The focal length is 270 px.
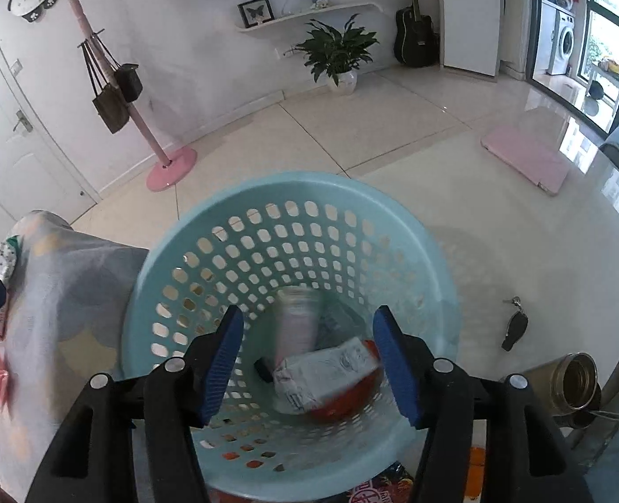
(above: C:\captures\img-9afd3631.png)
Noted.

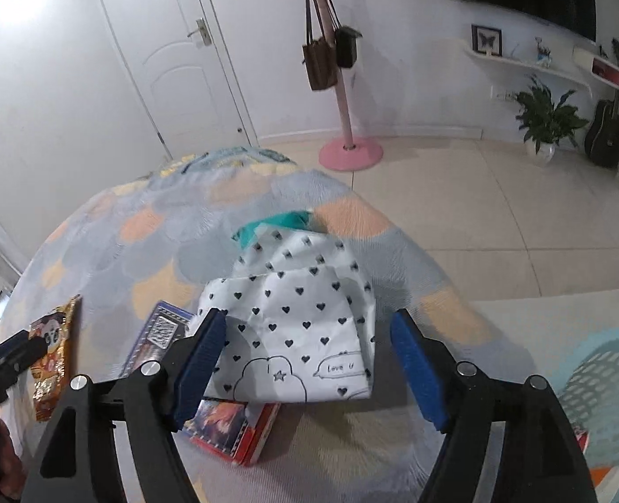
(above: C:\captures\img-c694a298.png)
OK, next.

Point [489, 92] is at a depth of 1.13 m.
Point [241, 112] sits 1.62 m from the camera.
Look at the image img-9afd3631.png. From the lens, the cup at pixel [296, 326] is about 0.32 m away.
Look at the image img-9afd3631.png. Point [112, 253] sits 0.22 m from the camera.
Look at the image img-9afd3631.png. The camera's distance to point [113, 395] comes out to 0.06 m.
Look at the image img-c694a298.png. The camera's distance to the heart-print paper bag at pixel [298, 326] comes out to 0.11 m.
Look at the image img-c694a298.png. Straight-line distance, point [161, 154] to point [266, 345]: 2.37 m.
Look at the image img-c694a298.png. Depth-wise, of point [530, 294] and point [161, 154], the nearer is point [530, 294].
